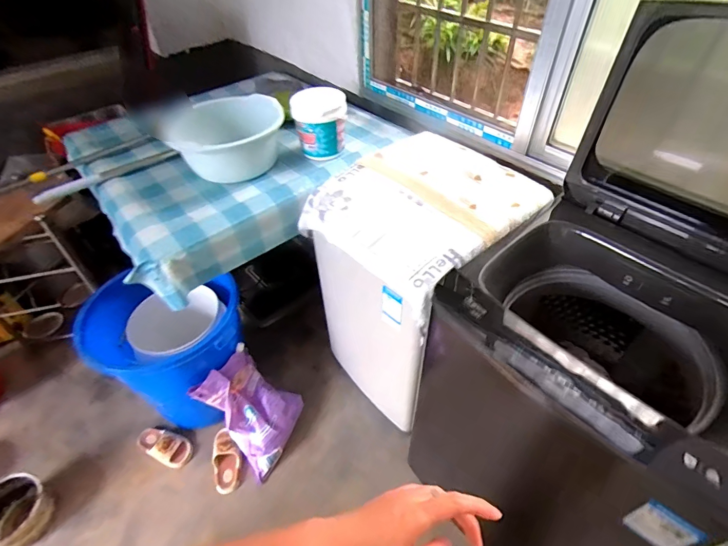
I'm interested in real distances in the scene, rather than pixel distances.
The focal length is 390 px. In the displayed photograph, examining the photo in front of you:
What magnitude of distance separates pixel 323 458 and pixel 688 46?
156.9 centimetres

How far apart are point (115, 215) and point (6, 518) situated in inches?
40.64

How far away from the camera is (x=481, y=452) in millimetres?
1183

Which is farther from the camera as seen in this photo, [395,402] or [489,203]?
[395,402]

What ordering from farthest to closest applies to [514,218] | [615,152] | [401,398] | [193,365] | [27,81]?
[27,81] > [401,398] > [193,365] > [615,152] > [514,218]

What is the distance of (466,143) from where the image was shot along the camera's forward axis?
1.24 metres

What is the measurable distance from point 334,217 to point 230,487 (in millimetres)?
1007

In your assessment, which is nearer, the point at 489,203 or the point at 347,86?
the point at 489,203

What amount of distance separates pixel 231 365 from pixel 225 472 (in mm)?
378

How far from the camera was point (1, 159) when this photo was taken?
1693mm

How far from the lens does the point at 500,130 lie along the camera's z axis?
1.24 meters

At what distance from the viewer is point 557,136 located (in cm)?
110.6

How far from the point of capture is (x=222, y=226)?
108.2 cm

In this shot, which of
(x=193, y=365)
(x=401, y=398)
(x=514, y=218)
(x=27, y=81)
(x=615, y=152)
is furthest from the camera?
(x=27, y=81)

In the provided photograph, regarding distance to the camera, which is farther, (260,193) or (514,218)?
(260,193)

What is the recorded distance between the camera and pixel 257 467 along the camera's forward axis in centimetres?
134.7

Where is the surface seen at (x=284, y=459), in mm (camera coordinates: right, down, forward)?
(-287, 675, 1424)

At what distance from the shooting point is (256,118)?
1.24 m

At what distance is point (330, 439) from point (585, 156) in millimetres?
1224

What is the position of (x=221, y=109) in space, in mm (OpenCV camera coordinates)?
(-466, -535, 1289)

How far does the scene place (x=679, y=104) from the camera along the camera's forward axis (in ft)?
3.14

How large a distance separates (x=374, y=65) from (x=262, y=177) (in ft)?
2.17

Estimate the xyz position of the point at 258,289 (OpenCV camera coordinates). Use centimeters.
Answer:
(-47.9, 7.6, 178.9)
